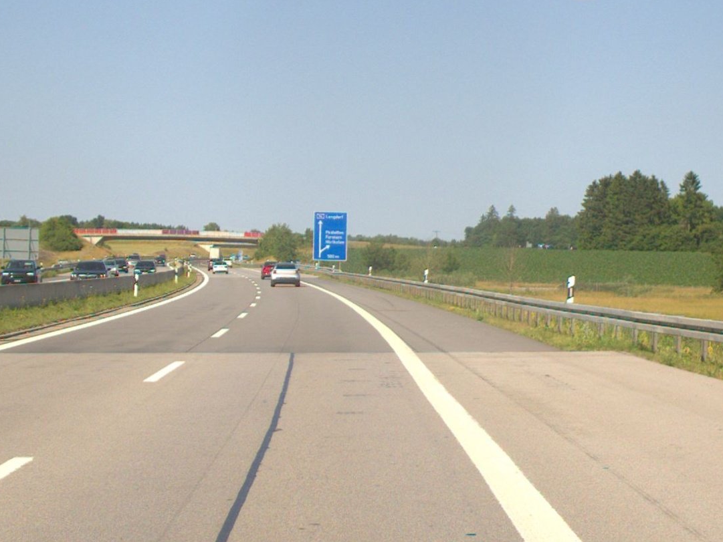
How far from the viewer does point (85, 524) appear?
534 inches

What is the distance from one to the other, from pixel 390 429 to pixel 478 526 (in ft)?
25.9

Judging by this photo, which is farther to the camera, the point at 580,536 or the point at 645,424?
the point at 645,424

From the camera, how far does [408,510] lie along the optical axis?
14331 mm

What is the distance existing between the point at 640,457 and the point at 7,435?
5.75 m

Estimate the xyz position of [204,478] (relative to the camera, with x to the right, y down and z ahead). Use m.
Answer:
(-1.13, 1.49, 16.60)

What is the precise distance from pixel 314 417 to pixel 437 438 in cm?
296

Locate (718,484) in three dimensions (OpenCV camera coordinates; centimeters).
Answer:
(252, 149, 1612)

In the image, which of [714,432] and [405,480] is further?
[714,432]

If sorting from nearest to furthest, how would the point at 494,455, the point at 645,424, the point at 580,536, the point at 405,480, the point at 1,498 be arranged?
1. the point at 580,536
2. the point at 1,498
3. the point at 405,480
4. the point at 494,455
5. the point at 645,424

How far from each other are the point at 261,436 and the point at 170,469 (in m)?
3.24

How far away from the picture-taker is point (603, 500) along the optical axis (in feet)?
49.5

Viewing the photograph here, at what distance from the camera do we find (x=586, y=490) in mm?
15619

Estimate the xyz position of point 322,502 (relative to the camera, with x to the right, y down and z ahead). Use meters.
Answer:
(-0.25, 1.49, 14.83)

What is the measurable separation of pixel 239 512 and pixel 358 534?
138 cm

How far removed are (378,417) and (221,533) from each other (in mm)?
9961

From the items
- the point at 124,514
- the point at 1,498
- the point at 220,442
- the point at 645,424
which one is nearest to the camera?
the point at 124,514

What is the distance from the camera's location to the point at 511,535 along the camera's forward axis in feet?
42.9

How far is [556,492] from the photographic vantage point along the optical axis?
604 inches

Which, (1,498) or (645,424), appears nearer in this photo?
(1,498)

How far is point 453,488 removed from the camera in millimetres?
15704

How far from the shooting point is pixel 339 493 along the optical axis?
1544 cm

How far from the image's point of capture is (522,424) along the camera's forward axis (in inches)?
864
